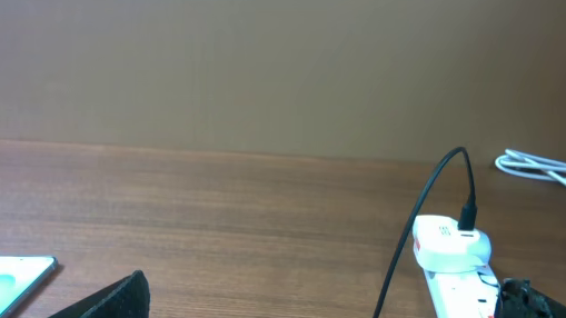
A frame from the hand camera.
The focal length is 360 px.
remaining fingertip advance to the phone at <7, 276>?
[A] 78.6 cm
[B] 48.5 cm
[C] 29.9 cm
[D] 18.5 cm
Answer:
[D] 18.5 cm
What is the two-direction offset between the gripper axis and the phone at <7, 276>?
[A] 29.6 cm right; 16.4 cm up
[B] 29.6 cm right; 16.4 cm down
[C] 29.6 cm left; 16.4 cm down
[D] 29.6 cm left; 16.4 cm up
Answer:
[C] 29.6 cm left; 16.4 cm down
